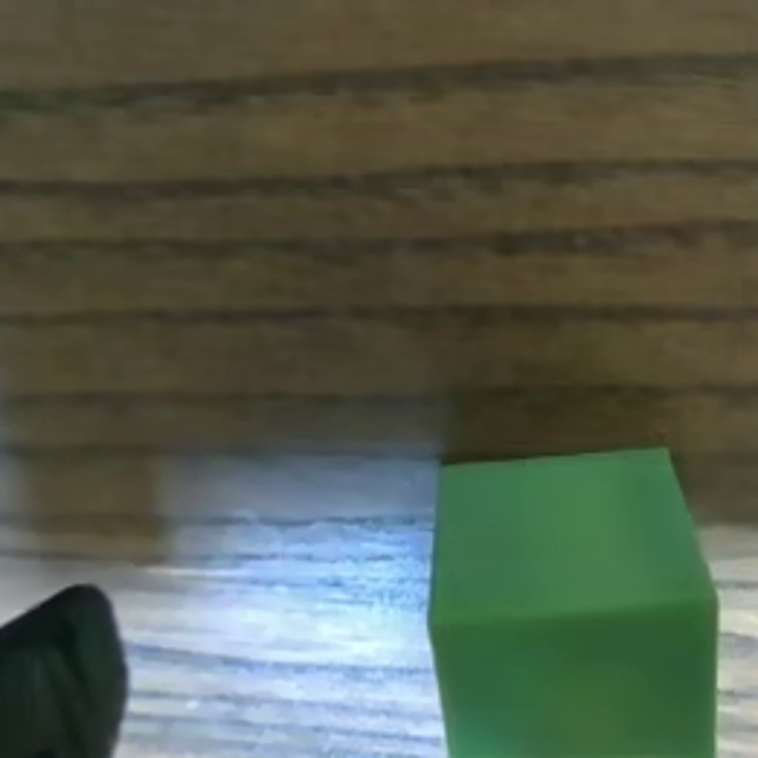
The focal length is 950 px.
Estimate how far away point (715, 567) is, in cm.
12.0
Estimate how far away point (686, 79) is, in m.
0.096
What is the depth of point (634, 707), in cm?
9.1
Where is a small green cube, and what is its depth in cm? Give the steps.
Pixel: (573, 628)
Opposite edges: (429, 644), (719, 621)
Size in pixels = √((719 − 429)² + (644 − 621)²) = 291 px
Physical size ≈ 2.7 cm
Distance = focal length × physical size / size in pixels = 950 × 2.7 / 291 = 8.8 cm
